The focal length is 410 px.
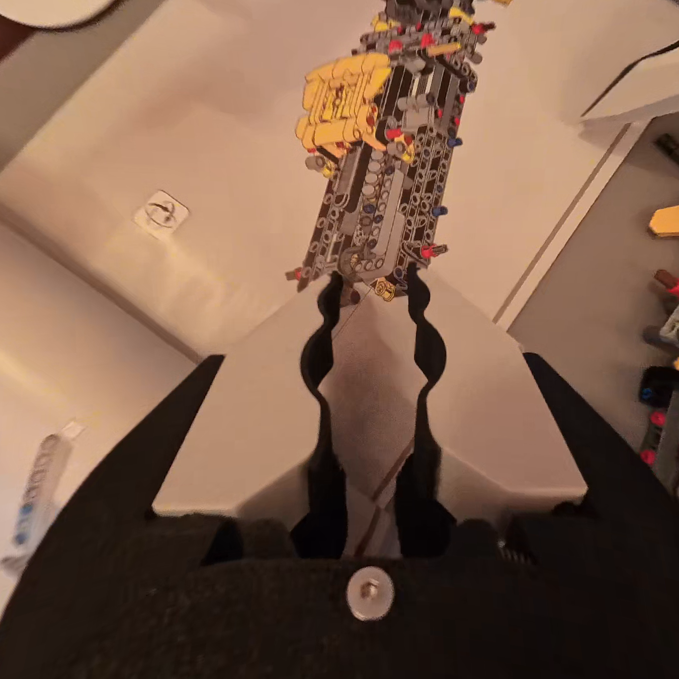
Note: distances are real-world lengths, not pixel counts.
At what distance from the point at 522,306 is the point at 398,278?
5.3cm

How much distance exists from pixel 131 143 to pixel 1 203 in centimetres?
5.1

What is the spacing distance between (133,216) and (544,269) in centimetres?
16.7

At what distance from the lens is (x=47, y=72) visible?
0.167m

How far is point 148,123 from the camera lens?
0.536 feet

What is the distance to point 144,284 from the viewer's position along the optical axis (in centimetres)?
16.1

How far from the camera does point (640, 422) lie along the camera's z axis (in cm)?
16.1

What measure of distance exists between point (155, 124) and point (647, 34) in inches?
8.72

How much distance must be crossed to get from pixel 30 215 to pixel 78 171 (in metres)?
0.024

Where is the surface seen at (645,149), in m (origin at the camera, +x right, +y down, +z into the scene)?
(0.139, -0.087, 0.163)

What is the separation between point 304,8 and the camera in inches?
6.47

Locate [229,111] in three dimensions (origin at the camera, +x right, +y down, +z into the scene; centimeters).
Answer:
(-4.4, -9.4, 16.3)

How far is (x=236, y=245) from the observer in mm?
162

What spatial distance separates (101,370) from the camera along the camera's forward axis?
0.129 m

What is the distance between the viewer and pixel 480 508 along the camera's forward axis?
0.220ft

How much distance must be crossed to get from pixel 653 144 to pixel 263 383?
0.200 meters

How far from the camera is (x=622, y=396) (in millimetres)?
162

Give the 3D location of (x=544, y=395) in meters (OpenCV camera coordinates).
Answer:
(0.043, 0.011, 0.081)
